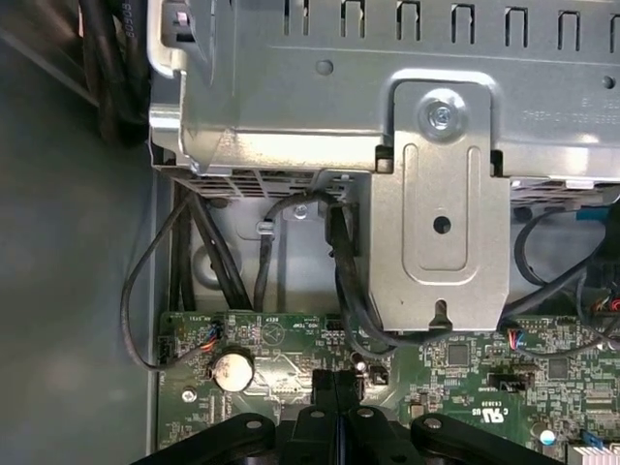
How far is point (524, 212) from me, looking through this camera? about 23.3 cm
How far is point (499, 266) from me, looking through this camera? about 12.9 cm
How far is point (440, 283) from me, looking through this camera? about 12.8 cm
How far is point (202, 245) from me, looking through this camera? about 22.1 cm
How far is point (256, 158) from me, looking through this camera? about 12.9 cm
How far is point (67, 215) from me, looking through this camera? about 12.1 cm
